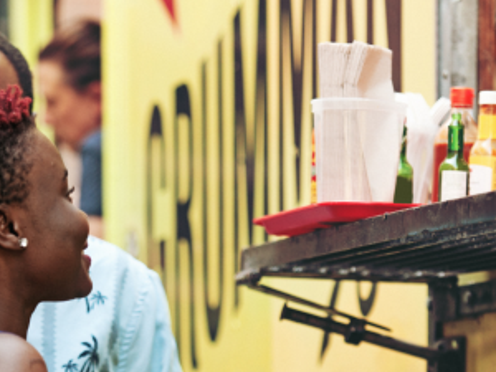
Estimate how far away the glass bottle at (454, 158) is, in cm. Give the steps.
Edges: (457, 110), (445, 201)
True size ≈ 13.9 cm
Apparent size = √((457 − 445)² + (201 − 110)²) = 92 px
Focal length ≈ 2790 px
Depth = focal length × true size ÷ apparent size = 2790 × 13.9 ÷ 92 = 421.5 cm
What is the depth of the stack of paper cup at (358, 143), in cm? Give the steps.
Edges: (358, 97), (358, 201)
True size ≈ 15.8 cm
Apparent size = 201 − 97 = 104 px
Depth = focal length × true size ÷ apparent size = 2790 × 15.8 ÷ 104 = 423.9 cm
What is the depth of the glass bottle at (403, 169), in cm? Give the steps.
Edges: (405, 125), (402, 203)
True size ≈ 12.3 cm
Apparent size = √((405 − 402)² + (203 − 125)²) = 78 px
Depth = focal length × true size ÷ apparent size = 2790 × 12.3 ÷ 78 = 440.0 cm
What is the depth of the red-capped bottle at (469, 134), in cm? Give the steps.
Edges: (464, 86), (446, 198)
True size ≈ 18.0 cm
Apparent size = √((464 − 446)² + (198 − 86)²) = 113 px
Depth = focal length × true size ÷ apparent size = 2790 × 18.0 ÷ 113 = 444.4 cm
